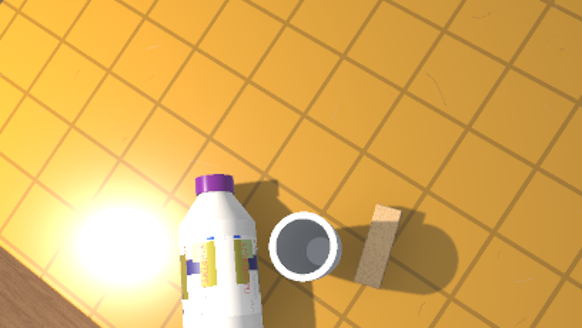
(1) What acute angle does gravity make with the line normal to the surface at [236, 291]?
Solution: 41°.
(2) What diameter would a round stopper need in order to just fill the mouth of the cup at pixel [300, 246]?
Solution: 0.037 m.
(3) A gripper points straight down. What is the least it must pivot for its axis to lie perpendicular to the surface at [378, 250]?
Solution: 0°.
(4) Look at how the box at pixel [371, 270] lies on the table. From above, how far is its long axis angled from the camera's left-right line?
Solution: 72°.
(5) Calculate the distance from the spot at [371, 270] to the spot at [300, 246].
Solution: 0.059 m.
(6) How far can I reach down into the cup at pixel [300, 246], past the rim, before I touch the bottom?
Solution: 0.071 m.
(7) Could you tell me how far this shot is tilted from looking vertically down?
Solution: 17°.
